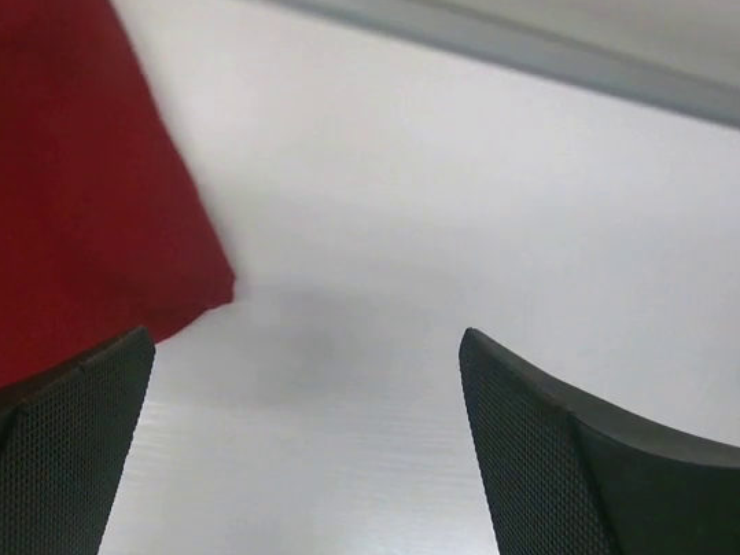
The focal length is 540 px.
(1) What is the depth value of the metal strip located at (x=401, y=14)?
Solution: 34.4 centimeters
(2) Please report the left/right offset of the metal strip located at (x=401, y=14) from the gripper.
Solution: right 5.3 centimeters
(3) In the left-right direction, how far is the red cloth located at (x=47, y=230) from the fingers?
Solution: left 14.6 centimeters
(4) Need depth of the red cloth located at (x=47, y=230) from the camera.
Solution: 29.2 centimeters
